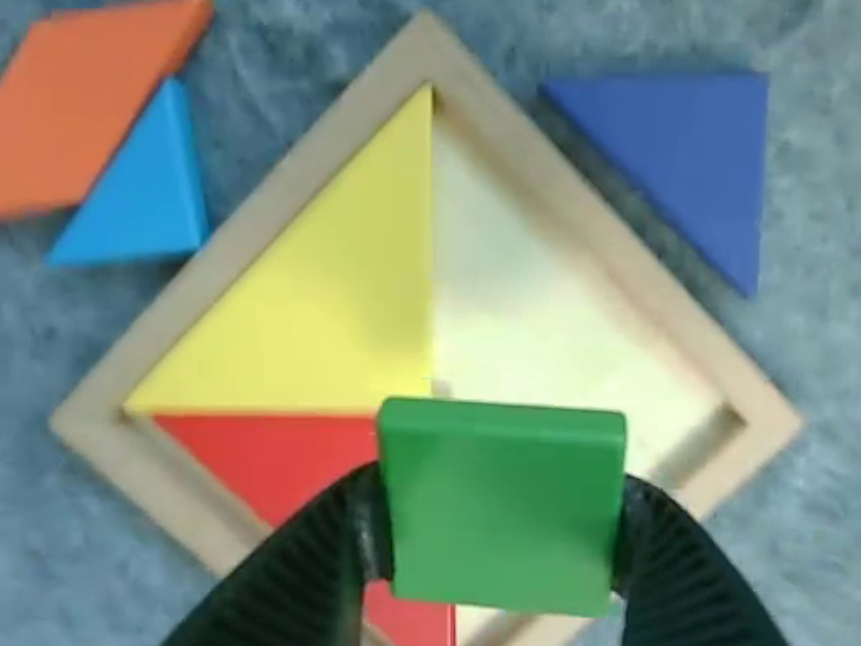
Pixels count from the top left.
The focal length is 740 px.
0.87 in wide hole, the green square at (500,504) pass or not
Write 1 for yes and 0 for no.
0

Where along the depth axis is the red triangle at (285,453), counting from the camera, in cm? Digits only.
17

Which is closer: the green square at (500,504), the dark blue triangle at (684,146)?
green square

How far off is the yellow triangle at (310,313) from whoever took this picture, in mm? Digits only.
160

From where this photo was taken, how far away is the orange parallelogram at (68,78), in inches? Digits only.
6

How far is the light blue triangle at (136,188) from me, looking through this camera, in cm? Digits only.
16

